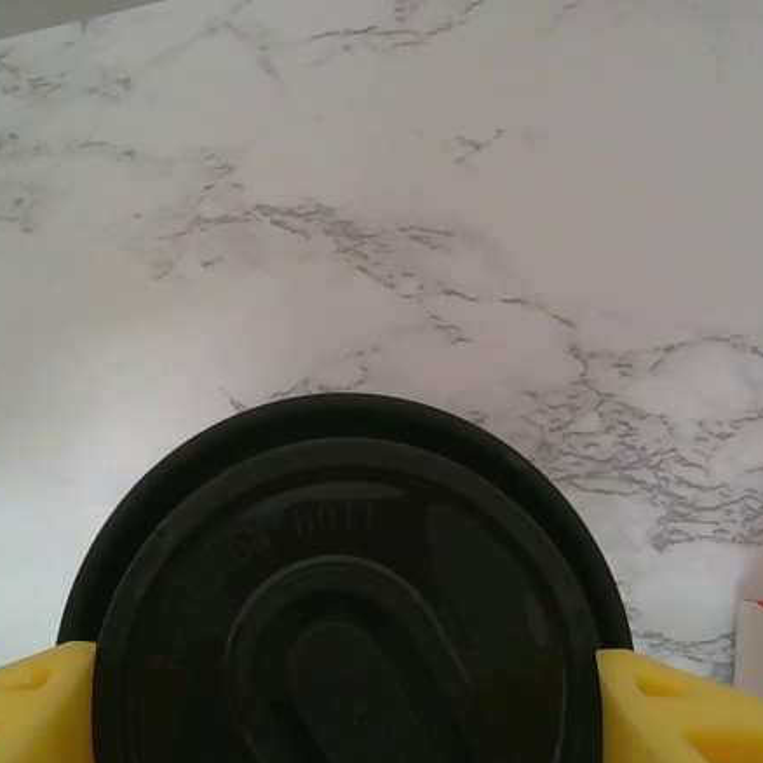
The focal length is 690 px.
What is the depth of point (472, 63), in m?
0.190
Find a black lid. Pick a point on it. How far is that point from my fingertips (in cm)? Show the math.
Where the fingertips would meet: at (343, 688), depth ≈ 9.3 cm
Black lid: at (345, 631), depth ≈ 9.2 cm
Ahead = object depth - fingertip depth = 9.2 - 9.3 = -0.1 cm
Right of the fingertips ≈ 0.0 cm
Down from the fingertips ≈ -0.8 cm
Total distance = sqrt(ahead^2 + right^2 + down^2) = sqrt((-0.1)^2 + 0.0^2 + (-0.8)^2) = 0.8 cm
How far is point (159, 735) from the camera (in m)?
0.091
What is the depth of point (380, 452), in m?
0.097
